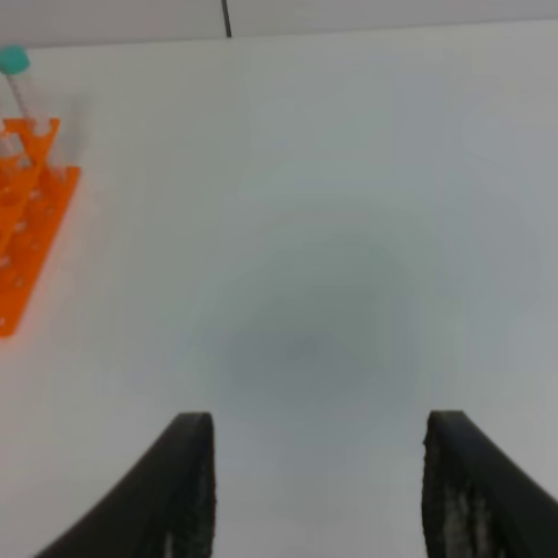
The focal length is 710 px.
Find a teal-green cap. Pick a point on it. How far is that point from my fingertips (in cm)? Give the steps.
Where the fingertips would meet: at (311, 456), depth ≈ 12.0 cm
Teal-green cap: at (11, 57), depth ≈ 46.7 cm
Ahead = object depth - fingertip depth = 46.7 - 12.0 = 34.7 cm
Right of the fingertips ≈ -18.9 cm
Down from the fingertips ≈ -17.5 cm
Total distance = sqrt(ahead^2 + right^2 + down^2) = sqrt(34.7^2 + (-18.9)^2 + (-17.5)^2) = 43.2 cm
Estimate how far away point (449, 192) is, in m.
0.535
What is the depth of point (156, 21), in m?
0.664
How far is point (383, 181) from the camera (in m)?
0.546
